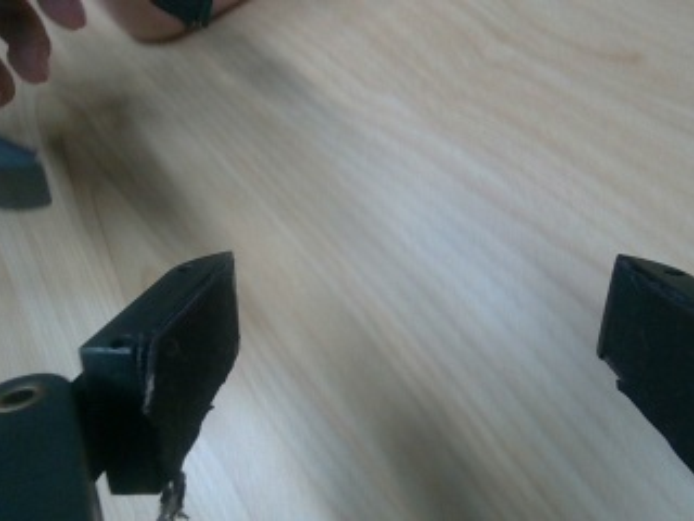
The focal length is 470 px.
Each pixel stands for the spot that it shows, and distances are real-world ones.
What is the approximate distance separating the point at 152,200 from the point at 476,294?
141mm

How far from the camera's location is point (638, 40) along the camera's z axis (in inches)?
8.26

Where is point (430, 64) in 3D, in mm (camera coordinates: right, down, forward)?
(40, -94, 223)

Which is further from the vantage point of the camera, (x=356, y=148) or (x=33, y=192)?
(x=356, y=148)

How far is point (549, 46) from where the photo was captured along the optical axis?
0.216 m

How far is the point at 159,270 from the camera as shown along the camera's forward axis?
188 millimetres

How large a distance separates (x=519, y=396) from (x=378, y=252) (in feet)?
0.228

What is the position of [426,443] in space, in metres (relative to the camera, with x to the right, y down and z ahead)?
(0.024, 0.055, 0.140)

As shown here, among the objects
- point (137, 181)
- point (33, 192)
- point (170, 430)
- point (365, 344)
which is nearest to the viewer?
point (170, 430)

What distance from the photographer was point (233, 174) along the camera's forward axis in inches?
8.19

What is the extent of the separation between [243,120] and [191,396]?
0.174 m

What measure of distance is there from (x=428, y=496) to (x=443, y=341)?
47 millimetres

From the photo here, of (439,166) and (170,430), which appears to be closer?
(170,430)

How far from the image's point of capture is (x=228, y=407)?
0.513ft

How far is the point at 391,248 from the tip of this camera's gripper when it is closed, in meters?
0.065

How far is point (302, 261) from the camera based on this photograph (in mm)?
180

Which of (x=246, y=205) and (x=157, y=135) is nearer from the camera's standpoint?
(x=246, y=205)

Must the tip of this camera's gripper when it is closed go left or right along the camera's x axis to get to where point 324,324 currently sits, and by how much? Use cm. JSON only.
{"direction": "left", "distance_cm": 2.3}

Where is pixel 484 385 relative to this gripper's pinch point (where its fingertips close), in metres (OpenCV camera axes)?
(0.028, 0.033, 0.034)

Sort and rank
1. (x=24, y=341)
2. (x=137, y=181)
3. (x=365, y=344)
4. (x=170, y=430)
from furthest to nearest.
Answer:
(x=137, y=181)
(x=24, y=341)
(x=365, y=344)
(x=170, y=430)

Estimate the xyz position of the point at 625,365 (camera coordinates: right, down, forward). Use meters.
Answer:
(0.052, 0.020, 0.086)

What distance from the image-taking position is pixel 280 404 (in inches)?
6.06

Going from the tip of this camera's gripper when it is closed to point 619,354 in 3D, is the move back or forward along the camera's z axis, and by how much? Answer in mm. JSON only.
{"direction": "back", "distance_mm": 25}

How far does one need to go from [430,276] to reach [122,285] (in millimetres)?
119

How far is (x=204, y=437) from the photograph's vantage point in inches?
6.02

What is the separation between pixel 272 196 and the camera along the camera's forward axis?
0.198 m

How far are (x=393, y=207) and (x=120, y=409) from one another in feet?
0.452
